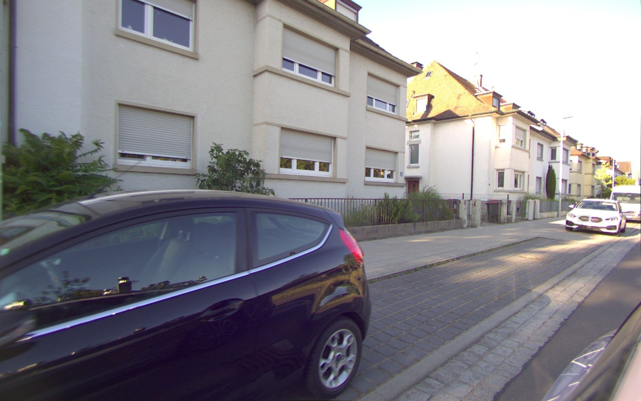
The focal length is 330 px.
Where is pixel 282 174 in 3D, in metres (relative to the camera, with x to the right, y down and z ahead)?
(-1.02, -0.65, 10.11)

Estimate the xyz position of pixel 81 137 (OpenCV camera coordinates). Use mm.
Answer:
(-4902, -1179, 6917)

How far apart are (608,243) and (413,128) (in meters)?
17.3

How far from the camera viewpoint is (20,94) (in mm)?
6624

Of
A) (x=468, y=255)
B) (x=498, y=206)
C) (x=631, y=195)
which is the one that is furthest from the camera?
(x=631, y=195)

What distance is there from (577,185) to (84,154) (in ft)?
174

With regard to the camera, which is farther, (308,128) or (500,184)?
(500,184)

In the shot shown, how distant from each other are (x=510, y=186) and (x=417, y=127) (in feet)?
25.7

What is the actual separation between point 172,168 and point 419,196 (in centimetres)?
949

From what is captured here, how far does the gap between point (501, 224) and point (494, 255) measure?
327 inches

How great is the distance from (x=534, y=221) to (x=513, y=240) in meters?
8.95

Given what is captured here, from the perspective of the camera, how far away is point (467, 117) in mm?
24103

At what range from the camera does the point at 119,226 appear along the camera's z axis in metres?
1.63

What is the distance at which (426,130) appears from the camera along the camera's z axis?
25.8 m

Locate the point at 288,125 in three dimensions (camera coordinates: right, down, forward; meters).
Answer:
(-0.84, -2.10, 10.22)

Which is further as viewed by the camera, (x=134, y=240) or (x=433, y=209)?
(x=433, y=209)

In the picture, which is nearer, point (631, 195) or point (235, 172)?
point (235, 172)

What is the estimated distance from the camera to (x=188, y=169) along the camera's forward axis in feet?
29.1

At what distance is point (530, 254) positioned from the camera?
27.5 ft

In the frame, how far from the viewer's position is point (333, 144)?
1180 cm

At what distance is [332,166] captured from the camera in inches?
467

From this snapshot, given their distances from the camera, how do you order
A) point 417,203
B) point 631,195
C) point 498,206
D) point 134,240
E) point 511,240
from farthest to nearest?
point 631,195
point 498,206
point 417,203
point 511,240
point 134,240

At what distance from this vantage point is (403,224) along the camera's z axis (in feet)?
34.7
